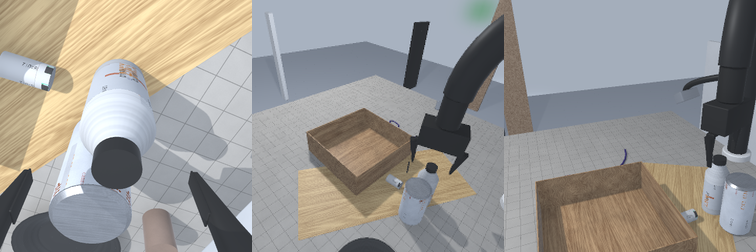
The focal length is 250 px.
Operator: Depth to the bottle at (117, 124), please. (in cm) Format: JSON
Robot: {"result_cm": 15.5}
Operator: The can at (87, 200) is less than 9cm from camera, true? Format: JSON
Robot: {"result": false}
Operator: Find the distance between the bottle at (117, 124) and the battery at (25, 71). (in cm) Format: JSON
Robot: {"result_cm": 12.7}
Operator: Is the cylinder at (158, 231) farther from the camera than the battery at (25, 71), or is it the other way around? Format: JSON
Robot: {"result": "cylinder"}
